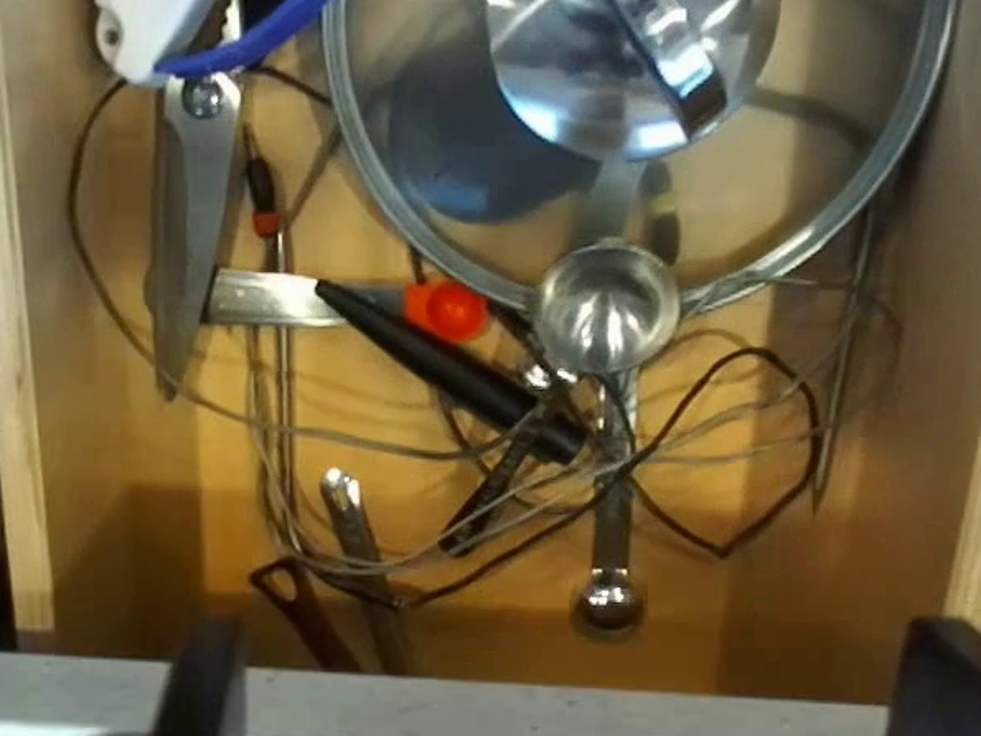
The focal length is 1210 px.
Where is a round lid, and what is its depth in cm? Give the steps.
Position in the image: (650, 89)
Opposite edges: (340, 122), (919, 122)
Span in pixels = 919 - 340 = 579 px
Actual span ~ 16.6 cm
Depth = focal length * actual span / span in pixels = 1210 * 16.6 / 579 = 34.7 cm
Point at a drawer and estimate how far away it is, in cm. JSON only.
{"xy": [129, 507], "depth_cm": 40.9}
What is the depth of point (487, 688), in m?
0.298
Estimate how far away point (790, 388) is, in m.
0.388
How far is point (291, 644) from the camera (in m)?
0.435
